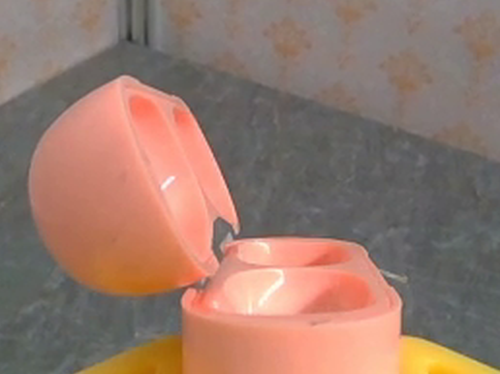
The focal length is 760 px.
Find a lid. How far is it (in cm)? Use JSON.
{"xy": [128, 196], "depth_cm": 6.5}
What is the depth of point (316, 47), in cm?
83.8
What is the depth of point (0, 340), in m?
0.487
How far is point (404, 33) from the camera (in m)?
0.780
